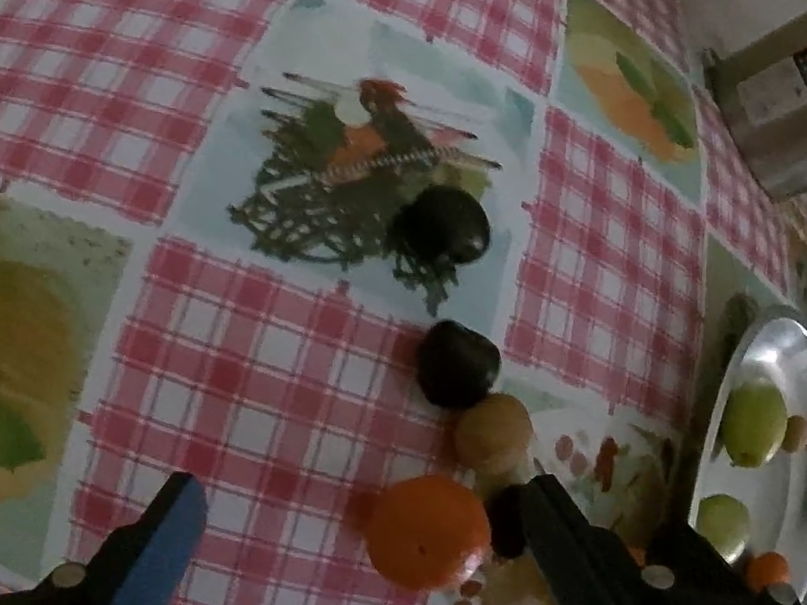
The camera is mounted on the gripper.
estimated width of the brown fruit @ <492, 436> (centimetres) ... 2.6
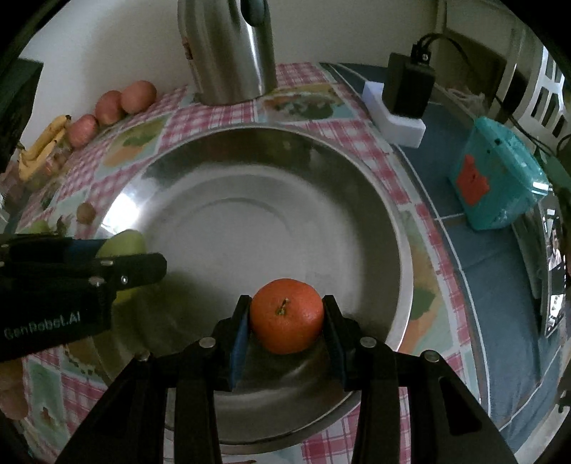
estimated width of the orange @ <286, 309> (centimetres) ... 3.5
